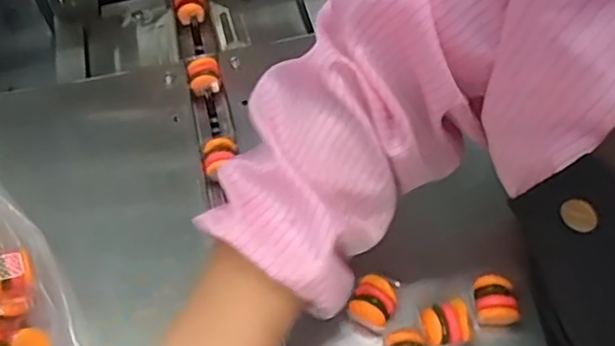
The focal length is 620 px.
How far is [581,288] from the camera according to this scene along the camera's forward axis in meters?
0.28

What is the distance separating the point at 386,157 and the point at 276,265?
0.284 feet

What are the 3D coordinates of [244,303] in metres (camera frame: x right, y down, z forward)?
(-0.033, 0.069, 0.330)

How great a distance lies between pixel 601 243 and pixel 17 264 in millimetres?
360

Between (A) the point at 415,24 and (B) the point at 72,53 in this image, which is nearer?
(A) the point at 415,24

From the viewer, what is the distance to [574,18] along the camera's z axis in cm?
23.3

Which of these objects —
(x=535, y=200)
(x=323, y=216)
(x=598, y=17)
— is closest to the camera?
(x=598, y=17)

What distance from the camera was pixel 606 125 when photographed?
0.24 m

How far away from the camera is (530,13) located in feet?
0.79

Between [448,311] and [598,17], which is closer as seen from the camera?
[598,17]

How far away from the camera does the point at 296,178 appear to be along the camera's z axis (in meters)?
0.33

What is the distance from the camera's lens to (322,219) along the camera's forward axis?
1.064 ft

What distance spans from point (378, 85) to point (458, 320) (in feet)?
0.62

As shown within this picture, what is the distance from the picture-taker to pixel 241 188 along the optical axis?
34.5cm

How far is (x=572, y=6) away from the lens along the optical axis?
0.759ft

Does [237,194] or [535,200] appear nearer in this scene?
[535,200]

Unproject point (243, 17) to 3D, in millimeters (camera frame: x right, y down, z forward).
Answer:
(-69, -167, 665)

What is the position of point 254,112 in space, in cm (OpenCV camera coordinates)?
(-3.3, -3.8, 38.7)

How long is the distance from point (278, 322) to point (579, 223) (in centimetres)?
15.7

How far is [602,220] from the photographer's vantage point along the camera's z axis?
0.839 ft

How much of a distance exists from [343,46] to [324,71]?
1.9 cm

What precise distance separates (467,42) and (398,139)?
2.58 inches

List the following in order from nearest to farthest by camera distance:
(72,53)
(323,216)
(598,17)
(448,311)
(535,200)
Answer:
(598,17), (535,200), (323,216), (448,311), (72,53)
